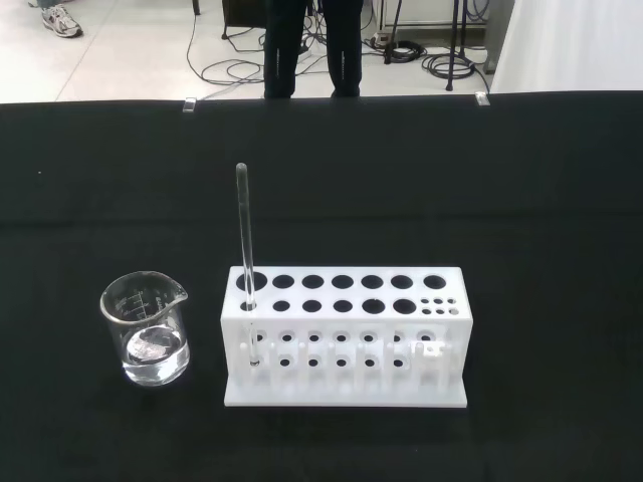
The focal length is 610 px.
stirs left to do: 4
Q: How far off is the spot at pixel (x=374, y=179) from whoever took this picture? Answer in metres.
A: 0.876
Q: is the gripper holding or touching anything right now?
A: nothing that can be seen
Q: What's the depth of the spot at pixel (x=195, y=441) in this frame? Answer in metres.
A: 0.558
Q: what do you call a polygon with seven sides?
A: a heptagon
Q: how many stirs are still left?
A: there are 4 stirs left.
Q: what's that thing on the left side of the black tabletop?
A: a glass beaker with clear liquid
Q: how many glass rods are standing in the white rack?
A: there's just one.
Q: the depth at the rack at (x=347, y=335)? Answer in metres.
A: 0.574
